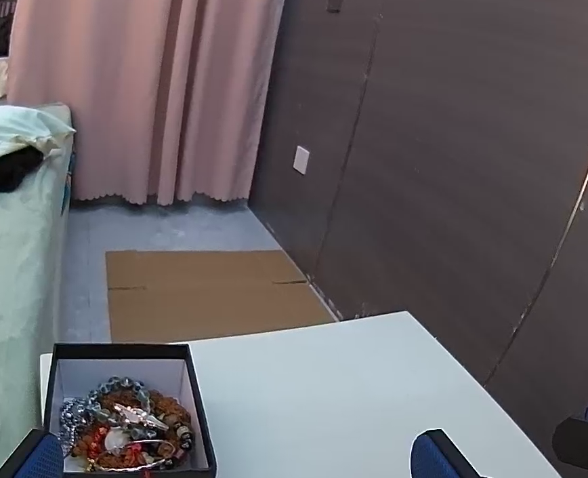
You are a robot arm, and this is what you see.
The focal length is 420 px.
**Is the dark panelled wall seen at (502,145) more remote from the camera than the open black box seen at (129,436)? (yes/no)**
yes

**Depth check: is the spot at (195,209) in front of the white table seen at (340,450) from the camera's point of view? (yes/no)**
no

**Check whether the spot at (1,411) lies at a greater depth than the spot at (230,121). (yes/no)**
no

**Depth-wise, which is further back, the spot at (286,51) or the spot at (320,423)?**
the spot at (286,51)

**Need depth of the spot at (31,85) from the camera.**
about 1.295 m

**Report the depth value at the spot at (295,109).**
about 1.551 m

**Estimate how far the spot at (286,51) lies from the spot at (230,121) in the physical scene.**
about 0.380 m

